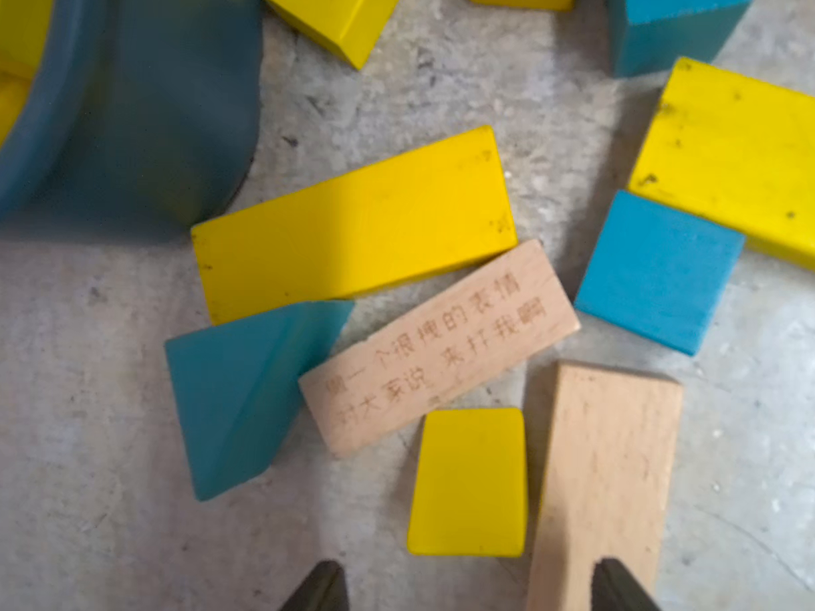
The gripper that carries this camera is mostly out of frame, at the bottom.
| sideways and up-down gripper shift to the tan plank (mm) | right: 33 and up: 6 |
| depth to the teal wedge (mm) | 110 |
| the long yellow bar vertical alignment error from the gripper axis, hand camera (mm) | up: 57 |
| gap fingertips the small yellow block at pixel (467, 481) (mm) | 25 |
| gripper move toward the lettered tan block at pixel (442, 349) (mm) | left: 6, up: 31 and forward: 39 |
